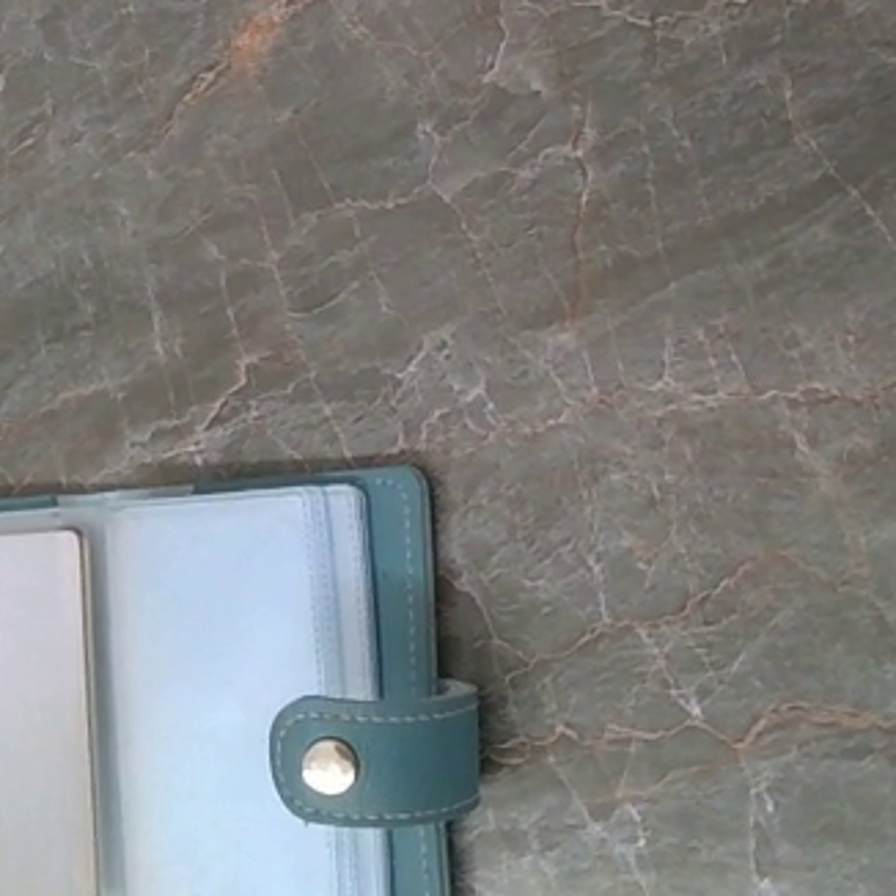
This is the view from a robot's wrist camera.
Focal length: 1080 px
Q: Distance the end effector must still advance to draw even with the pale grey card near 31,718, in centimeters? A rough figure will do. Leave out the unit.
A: 13
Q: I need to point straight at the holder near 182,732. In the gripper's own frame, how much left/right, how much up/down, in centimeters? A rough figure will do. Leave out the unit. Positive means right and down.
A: -6, 8
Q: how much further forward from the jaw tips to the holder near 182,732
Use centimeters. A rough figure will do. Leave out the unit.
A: 11
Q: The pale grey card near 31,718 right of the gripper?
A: nope
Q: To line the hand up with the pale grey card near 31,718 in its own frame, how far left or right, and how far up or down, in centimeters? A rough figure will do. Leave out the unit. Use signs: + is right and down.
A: -10, 10
